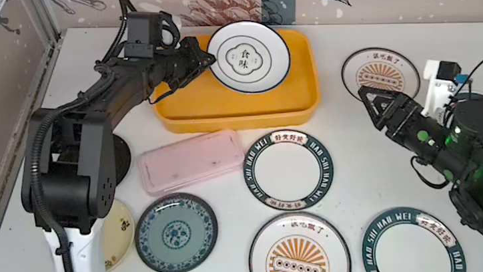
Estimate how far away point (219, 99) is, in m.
0.972
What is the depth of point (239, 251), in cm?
86.5
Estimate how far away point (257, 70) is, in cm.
101.5
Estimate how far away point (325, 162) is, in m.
0.973
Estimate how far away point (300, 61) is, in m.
1.140
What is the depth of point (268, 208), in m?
0.913
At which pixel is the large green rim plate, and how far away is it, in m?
(414, 258), 0.856 m
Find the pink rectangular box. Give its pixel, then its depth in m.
(208, 156), 0.979 m
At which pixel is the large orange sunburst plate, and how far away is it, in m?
(300, 265), 0.852 m
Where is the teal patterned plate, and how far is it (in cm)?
(175, 233), 89.3 cm
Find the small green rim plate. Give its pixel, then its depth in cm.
(286, 169), 97.4 cm
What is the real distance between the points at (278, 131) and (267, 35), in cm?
21.3
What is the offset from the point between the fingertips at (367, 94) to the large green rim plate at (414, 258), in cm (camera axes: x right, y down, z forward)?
9.7, 29.3, 6.0
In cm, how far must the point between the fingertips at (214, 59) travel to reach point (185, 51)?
10.4
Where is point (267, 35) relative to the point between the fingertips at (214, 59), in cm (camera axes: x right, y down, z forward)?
11.2, -5.5, 5.4
